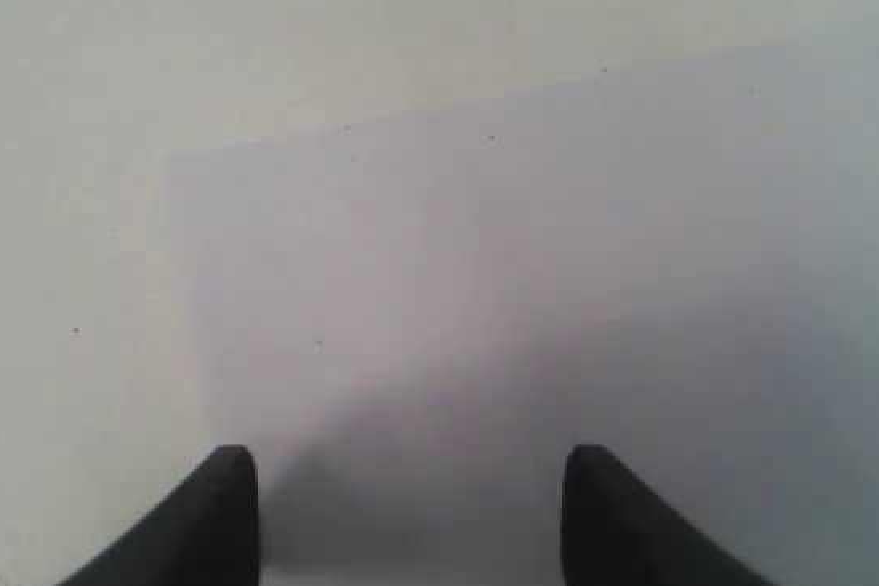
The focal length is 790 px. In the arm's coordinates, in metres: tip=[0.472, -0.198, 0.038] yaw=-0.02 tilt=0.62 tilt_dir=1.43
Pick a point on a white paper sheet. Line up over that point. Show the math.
White paper sheet: at (530, 313)
Where the gripper would land: (404, 502)
Error right in the image ~ 0.022 m
Error up in the image ~ 0.031 m
Image right, in the arm's axes = (cos(yaw), sin(yaw)) = (cos(-0.02), sin(-0.02)) = (1.000, -0.020)
Image up, in the arm's axes = (-sin(yaw), cos(yaw)) = (0.020, 1.000)
Move = error right * image right + error up * image up = 0.022 * (1.000, -0.020) + 0.031 * (0.020, 1.000) = (0.023, 0.031) m
Goal = tip + move = (0.472, -0.198) + (0.023, 0.031) = (0.495, -0.167) m
Length of the move = sqrt(0.023**2 + 0.031**2) = 0.039 m
Lined up to begin with (within 0.02 m)? 0.039 >= 0.02, so no
